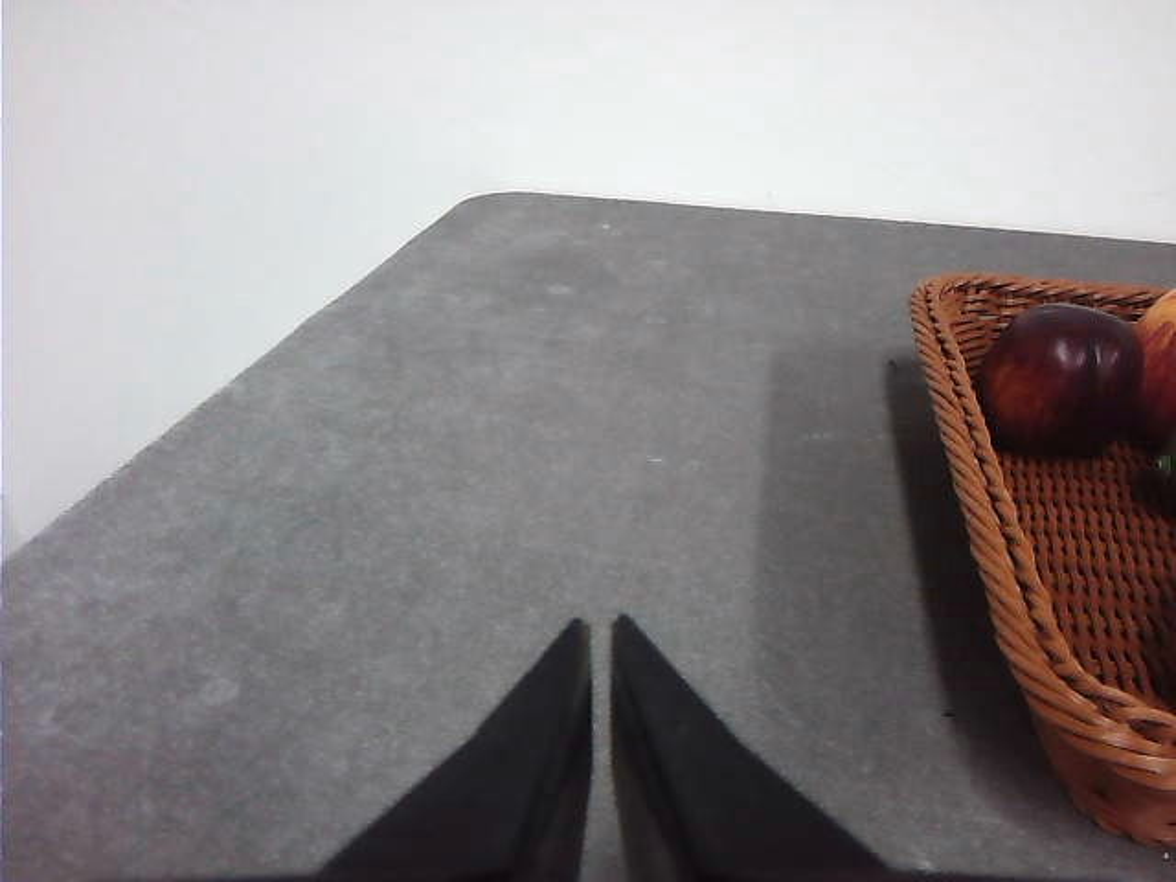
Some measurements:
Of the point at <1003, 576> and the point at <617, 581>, the point at <617, 581> is lower.
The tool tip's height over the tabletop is 11.4 centimetres.
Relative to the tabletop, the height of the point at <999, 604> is 5.2 centimetres.
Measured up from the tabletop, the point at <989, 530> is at 5.5 centimetres.
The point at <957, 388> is 5.6 centimetres above the tabletop.
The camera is 20.4 centimetres above the tabletop.
